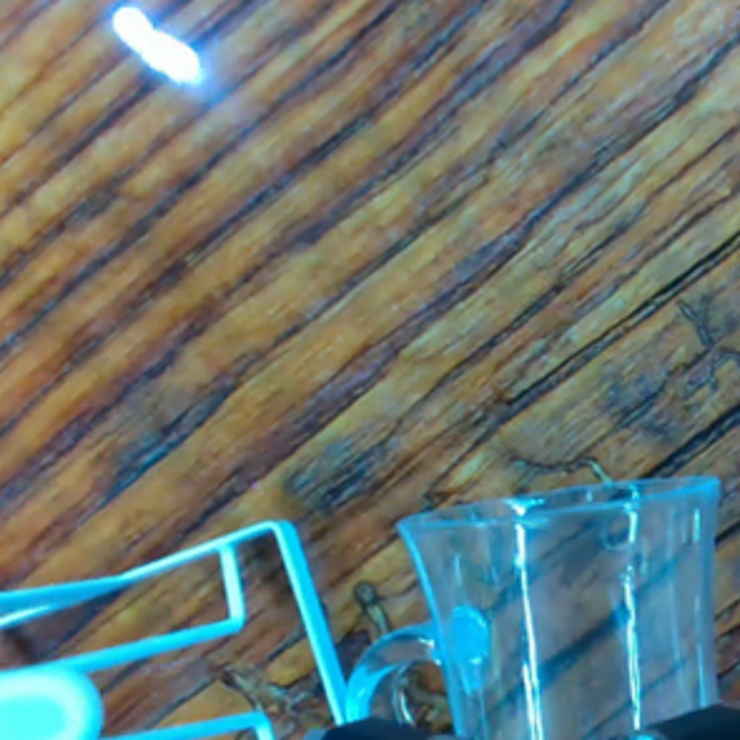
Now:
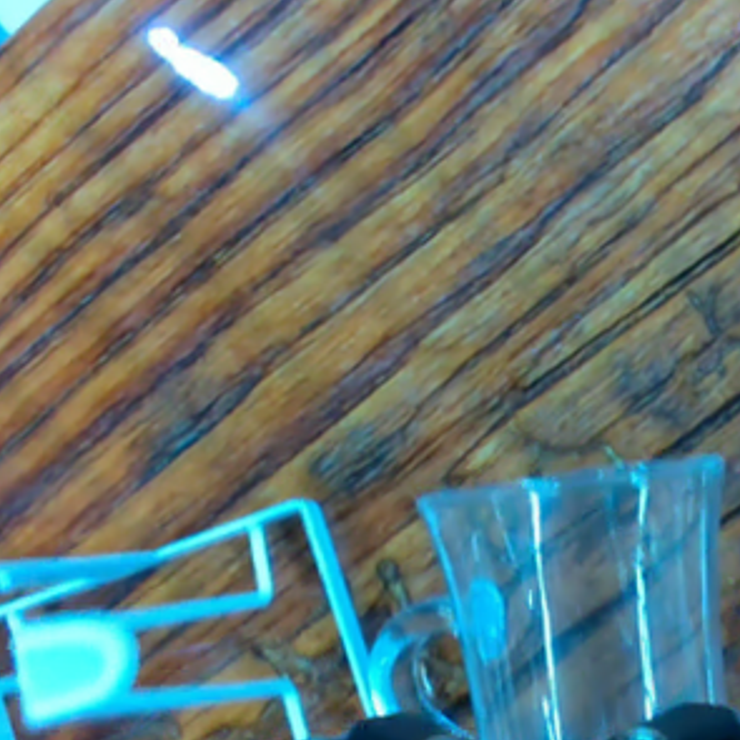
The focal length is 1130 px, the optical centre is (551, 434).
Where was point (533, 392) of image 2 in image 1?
[518, 405]
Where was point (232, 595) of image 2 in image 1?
[202, 625]
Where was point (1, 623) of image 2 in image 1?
out of view
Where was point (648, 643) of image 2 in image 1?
[638, 667]
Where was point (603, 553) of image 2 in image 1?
[591, 574]
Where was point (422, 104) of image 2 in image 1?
[403, 99]
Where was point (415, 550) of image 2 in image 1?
[394, 572]
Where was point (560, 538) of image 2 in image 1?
[546, 559]
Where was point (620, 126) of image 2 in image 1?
[610, 126]
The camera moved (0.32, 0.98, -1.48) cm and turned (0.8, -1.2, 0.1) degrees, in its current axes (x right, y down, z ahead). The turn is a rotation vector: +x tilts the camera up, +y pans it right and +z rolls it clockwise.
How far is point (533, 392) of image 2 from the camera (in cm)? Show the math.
Match in image 1: (518, 405)
Lens distortion: small
Without the rotation = (518, 405) rotated by (-0.8, 1.2, -0.1) degrees = (542, 421)
Parallax in y = 421 - 392 = 29 px
Pixels from centre = 421 - 434 = -13 px
Depth = (focal length * move down - pixels from centre * move ahead) / parallax = (1130 * 0.98 - (-13) * (-1.48)) / 29 = (1107.4 - 19.24) / 29 = 1088.16 / 29 = 37.5 cm
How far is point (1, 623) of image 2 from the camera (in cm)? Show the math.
Match in image 1: out of view, so can't triangulate
Estimated depth: about 40.0 cm
